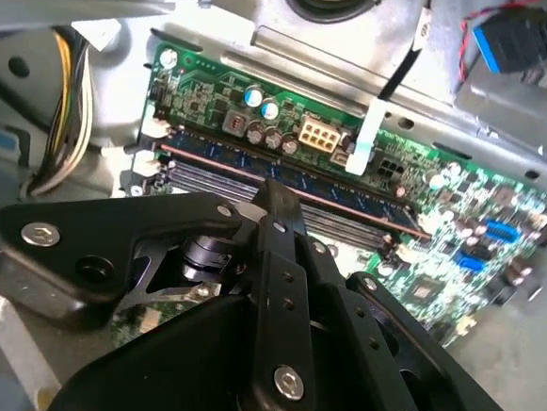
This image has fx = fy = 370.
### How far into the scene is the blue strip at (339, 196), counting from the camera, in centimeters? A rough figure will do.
I'd estimate 18 cm.

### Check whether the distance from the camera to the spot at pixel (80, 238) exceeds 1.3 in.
yes

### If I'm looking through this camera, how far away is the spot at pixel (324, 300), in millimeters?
I'd say 97 mm.

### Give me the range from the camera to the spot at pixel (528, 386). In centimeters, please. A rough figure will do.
Close to 21 cm.

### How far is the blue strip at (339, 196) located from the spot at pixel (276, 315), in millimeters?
The distance is about 115 mm.

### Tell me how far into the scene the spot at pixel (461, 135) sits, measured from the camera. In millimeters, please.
Roughly 208 mm.

